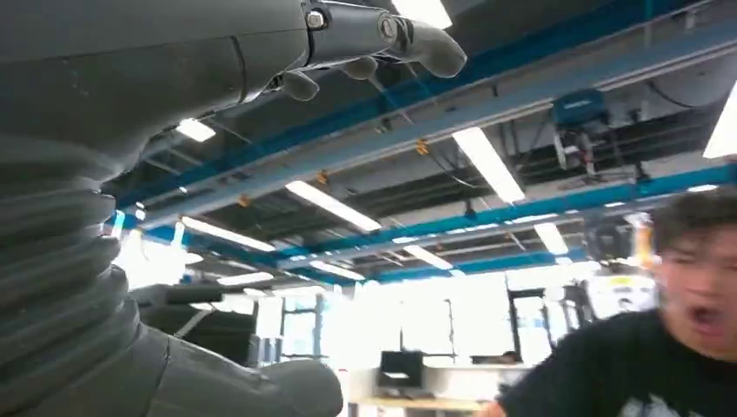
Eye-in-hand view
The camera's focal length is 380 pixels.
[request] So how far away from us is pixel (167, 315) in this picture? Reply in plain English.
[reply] From the viewpoint of this photo, pixel (167, 315) is 0.656 metres away.
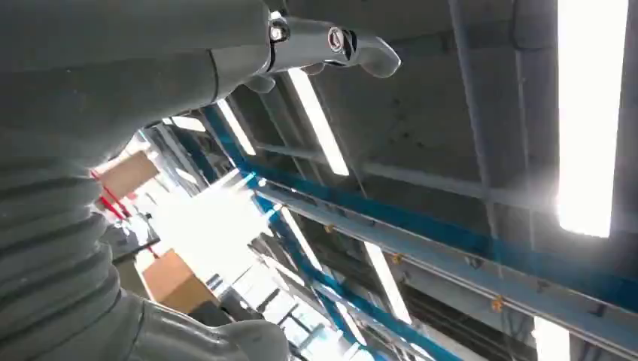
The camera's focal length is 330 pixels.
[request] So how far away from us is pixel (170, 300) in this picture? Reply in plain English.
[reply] From the viewpoint of this photo, pixel (170, 300) is 0.901 metres away.
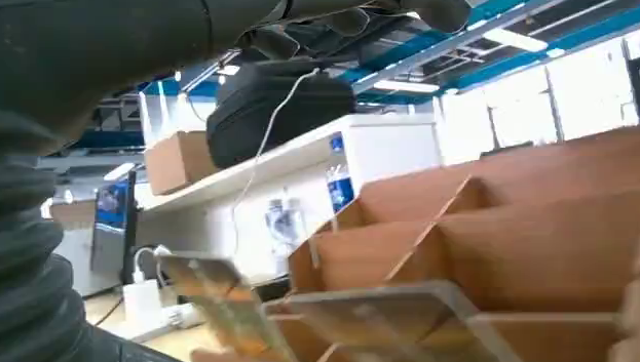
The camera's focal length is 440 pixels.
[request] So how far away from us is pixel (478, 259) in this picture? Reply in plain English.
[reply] From the viewpoint of this photo, pixel (478, 259) is 0.229 metres away.
